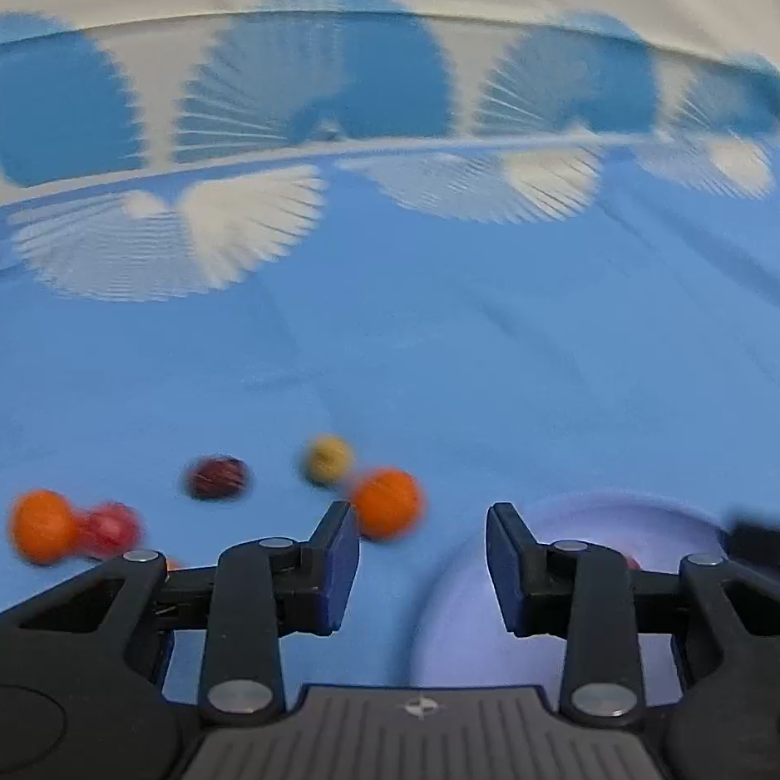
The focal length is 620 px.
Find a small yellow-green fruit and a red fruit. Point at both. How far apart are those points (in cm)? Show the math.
Small yellow-green fruit: pixel (330, 458), depth ≈ 32.1 cm
Red fruit: pixel (109, 530), depth ≈ 25.9 cm
Gap across the image ≈ 10.4 cm
Depth gap = 32.1 − 25.9 = 6.2 cm
Straight-line distance = √(gap across the image² + depth gap²) = √(10.4² + 6.2²) = 12.1 cm
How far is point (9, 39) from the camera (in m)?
0.354
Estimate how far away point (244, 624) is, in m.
0.077
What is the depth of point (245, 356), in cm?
38.3
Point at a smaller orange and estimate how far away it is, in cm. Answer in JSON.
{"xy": [44, 525], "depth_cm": 25.1}
